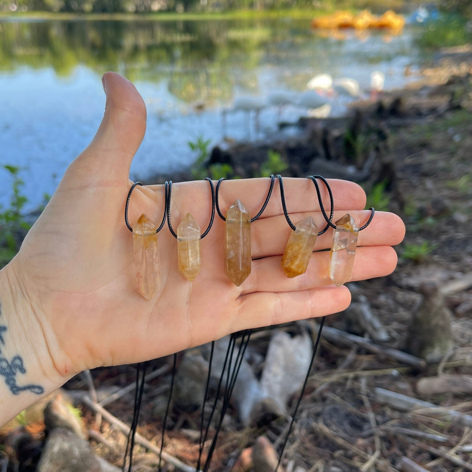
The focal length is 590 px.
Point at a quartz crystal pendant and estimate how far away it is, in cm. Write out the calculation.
Pixel: (238, 243)
Endpoints: (238, 199), (238, 285)
Size in the image = 285 − 199 = 86 px
Real size ≈ 3.9 cm
Depth = focal length × real size / size in the image = 590 × 3.9 / 86 = 26.8 cm
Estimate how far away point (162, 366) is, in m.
0.363
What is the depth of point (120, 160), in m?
0.260
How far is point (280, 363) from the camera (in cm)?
35.1
